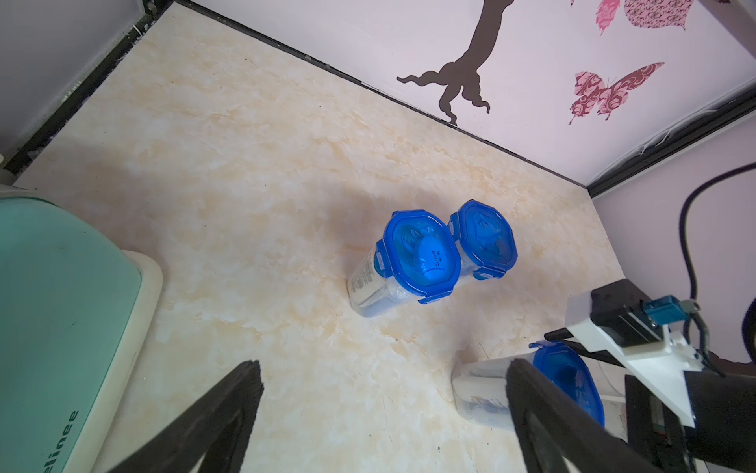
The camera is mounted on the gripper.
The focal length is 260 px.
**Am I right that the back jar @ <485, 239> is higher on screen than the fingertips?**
yes

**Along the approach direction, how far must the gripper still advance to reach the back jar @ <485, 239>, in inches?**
7.6 inches

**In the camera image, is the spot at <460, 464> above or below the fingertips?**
below

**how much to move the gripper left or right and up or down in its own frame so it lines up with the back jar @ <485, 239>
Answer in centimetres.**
right: 11.5 centimetres, then down: 5.6 centimetres

